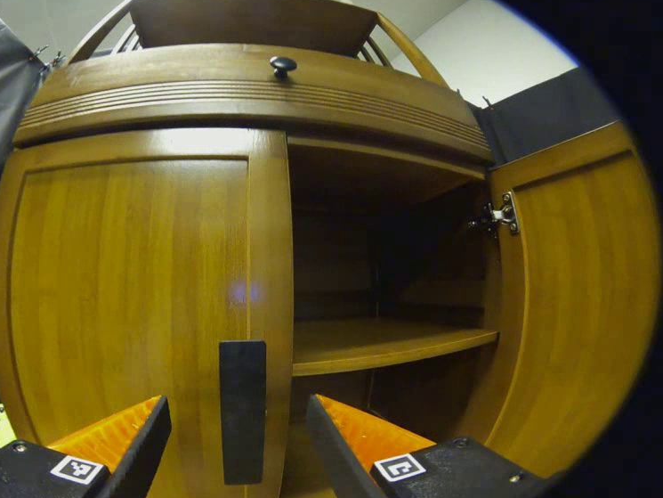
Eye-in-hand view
Depth of the wooden shelf at (382, 355) from the viewer? Use a full sentence. Answer: Seen from the camera, the wooden shelf at (382, 355) lies at a depth of 24.8 cm.
Are the camera and the shoe cabinet at (239, 96) more than 13 cm apart? Answer: Yes
Can you tell how far the black knob at (282, 65) is from the camera? Use a full sentence. Answer: The distance between the lens and the black knob at (282, 65) is 22.8 cm.
Estimate depth: pixel (327, 100). Use a full sentence. Answer: From the look of it, pixel (327, 100) is 25.2 cm from the camera.
how far is it the shoe cabinet at (239, 96) to the wooden shelf at (382, 355)
Use a full sentence. Answer: The distance from the shoe cabinet at (239, 96) to the wooden shelf at (382, 355) is 30.0 cm.
How much distance separates the camera from pixel (92, 173)? Use a full sentence. Answer: From the look of it, pixel (92, 173) is 16.4 cm from the camera.
